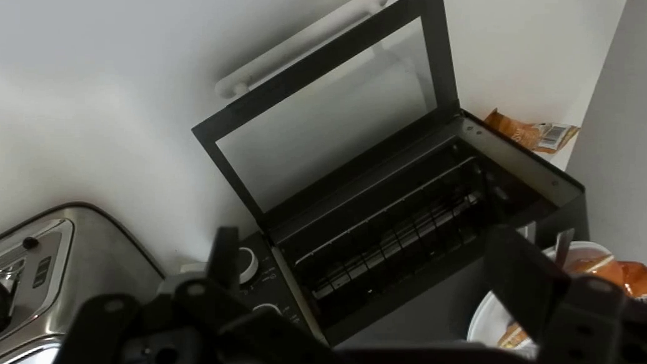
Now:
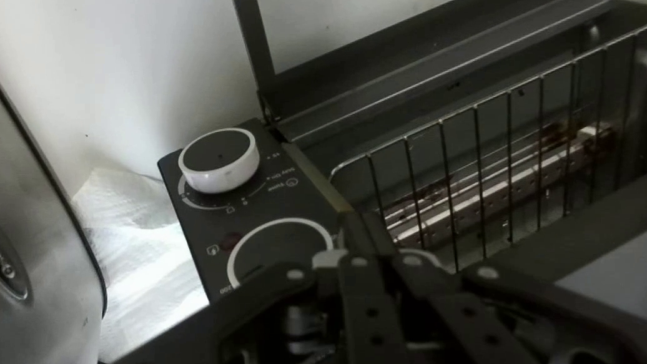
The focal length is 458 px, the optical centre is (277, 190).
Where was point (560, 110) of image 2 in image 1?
[445, 191]
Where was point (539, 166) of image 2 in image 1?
[435, 226]
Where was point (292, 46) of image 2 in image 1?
[272, 192]
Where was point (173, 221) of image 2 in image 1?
hidden
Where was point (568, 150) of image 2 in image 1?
[454, 213]
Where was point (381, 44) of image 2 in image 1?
[320, 185]
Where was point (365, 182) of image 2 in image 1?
[314, 264]
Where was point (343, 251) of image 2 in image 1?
on the gripper
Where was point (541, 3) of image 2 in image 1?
[416, 140]
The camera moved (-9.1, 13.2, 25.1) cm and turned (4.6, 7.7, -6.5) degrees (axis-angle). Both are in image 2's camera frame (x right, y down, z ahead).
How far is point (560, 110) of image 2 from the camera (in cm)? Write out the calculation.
Same point in image 1: (445, 191)
Lens distortion: small
With the camera's turn undone = (445, 191) rotated by (-4.6, -7.7, 6.5) degrees = (376, 242)
Disparity in x = 376 - 560 = -184 px
Pixels from centre = 376 - 277 = 99 px
Depth = (focal length × move right - pixels from centre × move ahead) / disparity = (458 × (-9.1) - 99 × 25.1) / (-184) = (-4167.8 - 2484.9) / (-184) = -6652.7 / (-184) = 36.2 cm
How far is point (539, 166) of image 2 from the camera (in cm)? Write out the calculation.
Same point in image 1: (435, 226)
Lens distortion: small
With the camera's turn undone = (435, 226) rotated by (-4.6, -7.7, 6.5) degrees = (363, 275)
Disparity in x = 363 - 539 = -176 px
Pixels from centre = 363 - 277 = 86 px
Depth = (focal length × move right - pixels from centre × move ahead) / disparity = (458 × (-9.1) - 86 × 25.1) / (-176) = (-4167.8 - 2158.6) / (-176) = -6326.4 / (-176) = 35.9 cm
